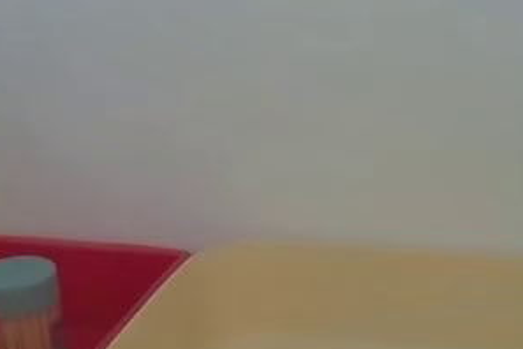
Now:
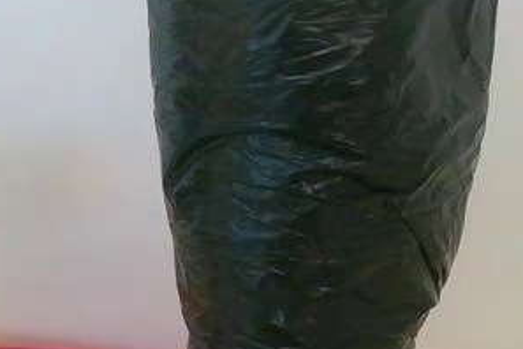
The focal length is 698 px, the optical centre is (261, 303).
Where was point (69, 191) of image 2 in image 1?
[62, 116]
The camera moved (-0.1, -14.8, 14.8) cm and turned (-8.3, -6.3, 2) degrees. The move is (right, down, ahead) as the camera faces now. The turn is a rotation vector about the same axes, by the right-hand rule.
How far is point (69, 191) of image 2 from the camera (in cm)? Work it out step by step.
Match in image 1: (62, 116)
Lens distortion: small
Without the rotation = (62, 116) rotated by (8.3, 6.3, -2) degrees = (127, 15)
Disparity in y = 15 − 191 = -176 px
Pixels from centre = 15 − 303 = -288 px
Depth = (focal length × move down − pixels from centre × move ahead) ÷ disparity = (698 × (-14.8) − (-288) × 14.8) ÷ (-176) = (-10330.4 − (-4262.4)) ÷ (-176) = -6068 ÷ (-176) = 34.5 cm
